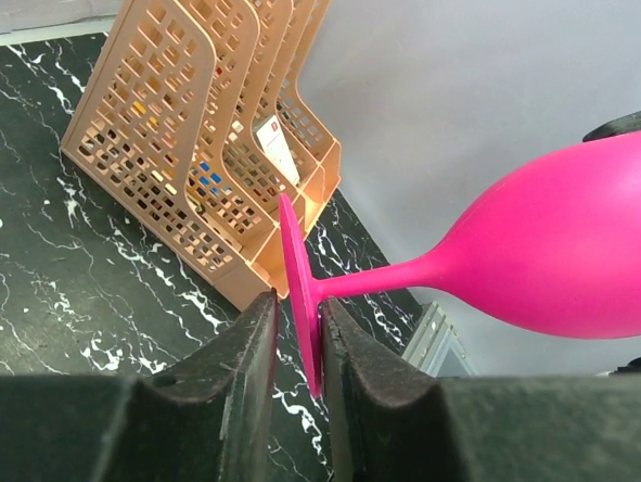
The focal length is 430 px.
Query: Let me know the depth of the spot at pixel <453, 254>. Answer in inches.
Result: Around 6.3 in
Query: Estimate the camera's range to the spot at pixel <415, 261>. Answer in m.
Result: Around 0.164 m
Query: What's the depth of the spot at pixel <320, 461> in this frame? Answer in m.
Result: Around 0.587 m
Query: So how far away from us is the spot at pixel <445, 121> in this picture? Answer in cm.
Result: Around 73.9 cm
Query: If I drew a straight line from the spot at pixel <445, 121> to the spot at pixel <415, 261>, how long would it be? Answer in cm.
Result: Around 63.8 cm
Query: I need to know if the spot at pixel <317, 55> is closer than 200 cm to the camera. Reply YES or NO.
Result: YES
